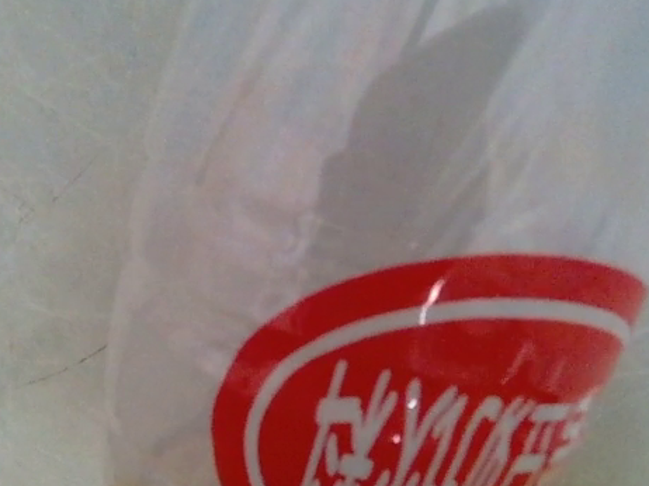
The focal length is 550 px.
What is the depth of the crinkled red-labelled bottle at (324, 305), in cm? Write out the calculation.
Actual span ≈ 8.7 cm
Edges: (116, 302), (637, 311)
Apparent span = √((637 - 116)² + (311 - 302)²) = 521 px
Depth = focal length × actual span / apparent span = 550 × 8.7 / 521 = 9.2 cm
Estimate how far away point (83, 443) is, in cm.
11.4
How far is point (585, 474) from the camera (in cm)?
8.6
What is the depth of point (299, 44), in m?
0.088
